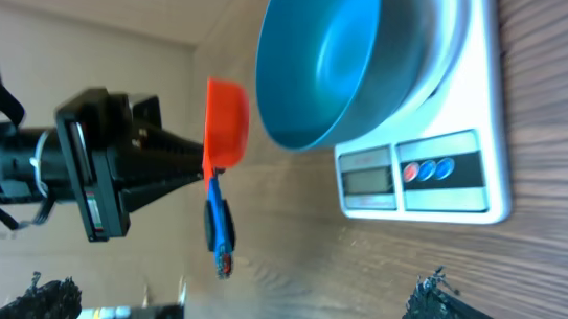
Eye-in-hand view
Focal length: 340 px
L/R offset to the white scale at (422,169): 13.3 centimetres right
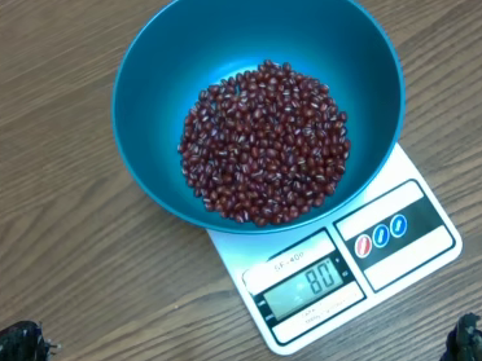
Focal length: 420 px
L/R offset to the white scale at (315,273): 4.4 centimetres right
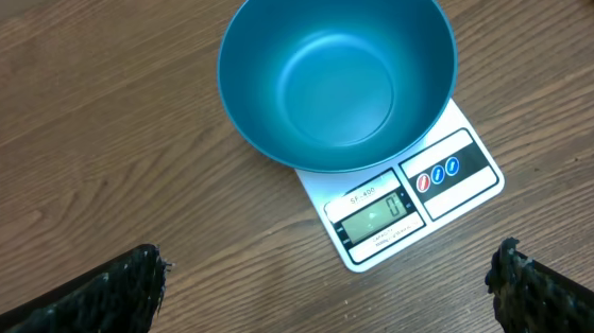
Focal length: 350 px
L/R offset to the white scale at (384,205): 4.4 centimetres right
